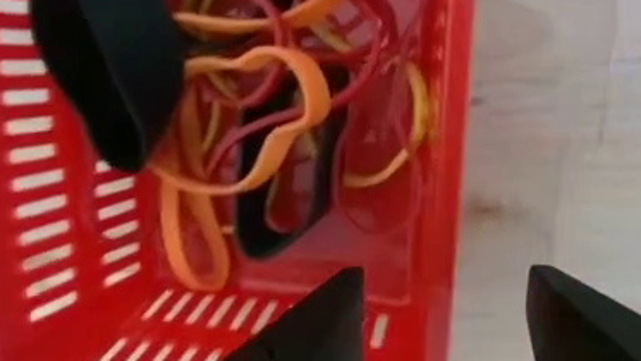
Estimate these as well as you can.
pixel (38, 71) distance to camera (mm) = 152
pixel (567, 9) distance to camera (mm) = 143
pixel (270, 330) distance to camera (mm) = 77
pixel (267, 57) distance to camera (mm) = 139
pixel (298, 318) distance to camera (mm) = 80
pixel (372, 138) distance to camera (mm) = 160
